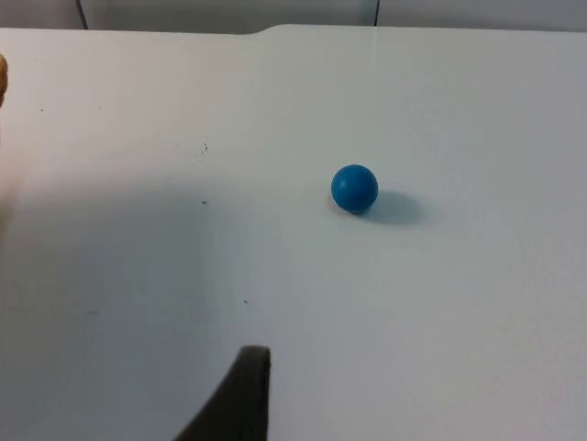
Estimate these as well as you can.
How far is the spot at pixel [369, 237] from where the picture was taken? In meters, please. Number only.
0.487
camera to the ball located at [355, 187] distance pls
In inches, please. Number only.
19.0
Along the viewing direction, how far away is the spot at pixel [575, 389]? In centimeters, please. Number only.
40.2
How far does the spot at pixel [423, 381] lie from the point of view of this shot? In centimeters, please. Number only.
40.4
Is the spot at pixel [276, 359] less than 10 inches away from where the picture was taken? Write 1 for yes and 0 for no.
0
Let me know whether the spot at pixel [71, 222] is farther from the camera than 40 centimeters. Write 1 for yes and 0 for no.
1
